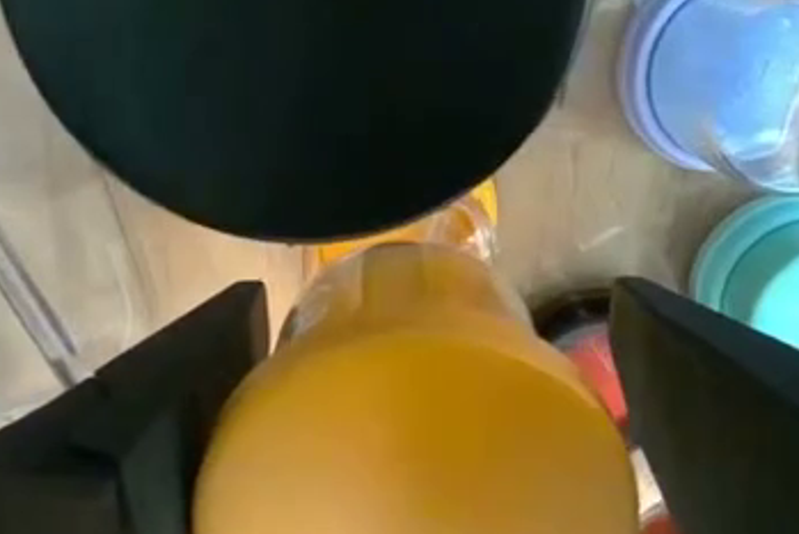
How far must I translate sideways so my jaws align with the small orange-capped hourglass timer at pixel [415, 454]? I need it in metres. Digits only. Positive means right.
Answer:
-0.007
